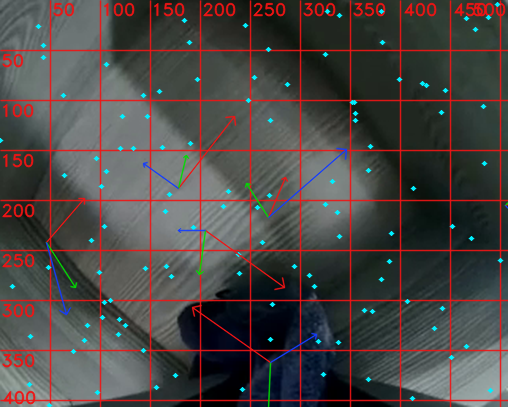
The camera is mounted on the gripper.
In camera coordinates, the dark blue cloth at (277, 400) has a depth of 7.2 cm.
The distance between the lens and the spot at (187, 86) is 17.3 cm.
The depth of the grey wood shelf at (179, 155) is 18.0 cm.
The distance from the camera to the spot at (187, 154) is 18.0 cm.
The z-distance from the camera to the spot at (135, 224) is 19.3 cm.
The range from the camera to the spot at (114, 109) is 18.2 cm.
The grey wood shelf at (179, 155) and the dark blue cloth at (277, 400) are 16.7 cm apart.
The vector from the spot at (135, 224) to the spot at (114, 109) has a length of 9.3 cm.
